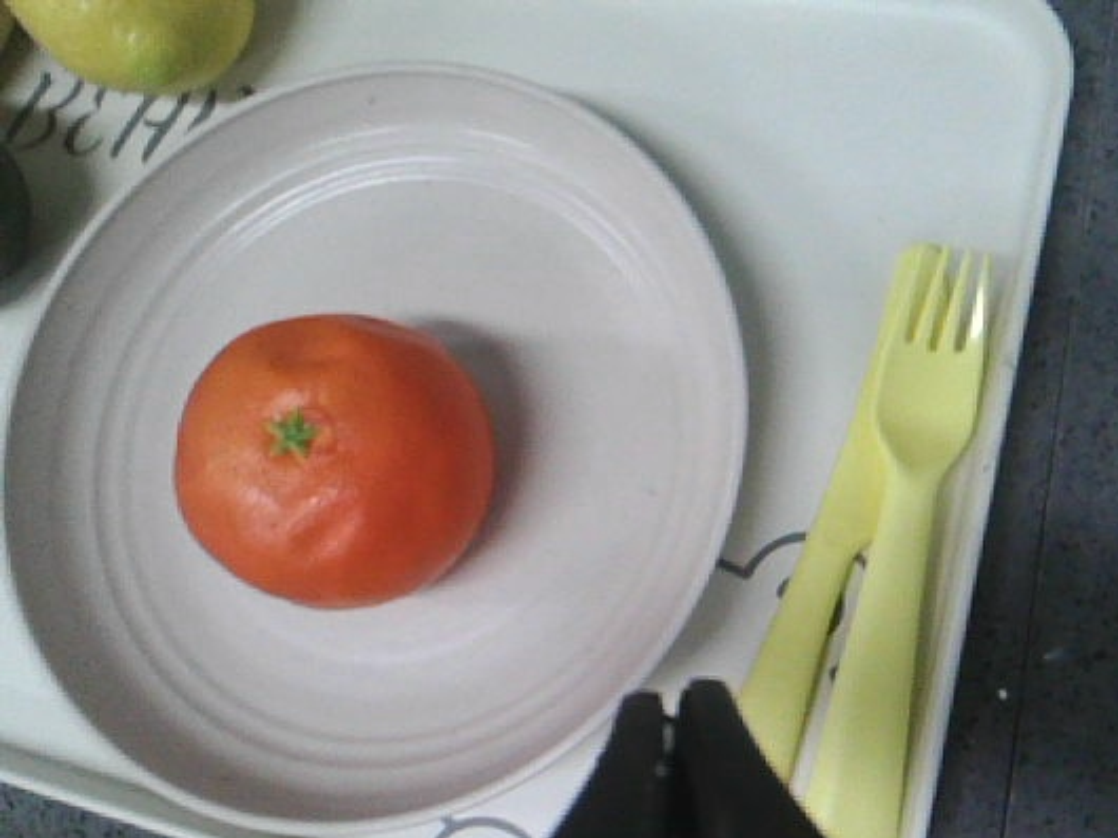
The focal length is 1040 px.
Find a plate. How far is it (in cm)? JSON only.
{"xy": [456, 201], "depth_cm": 29.6}
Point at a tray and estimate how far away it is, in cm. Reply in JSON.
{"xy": [832, 136], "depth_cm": 27.9}
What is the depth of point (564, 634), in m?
0.26
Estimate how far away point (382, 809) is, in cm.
24.1
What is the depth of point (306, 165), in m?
0.31
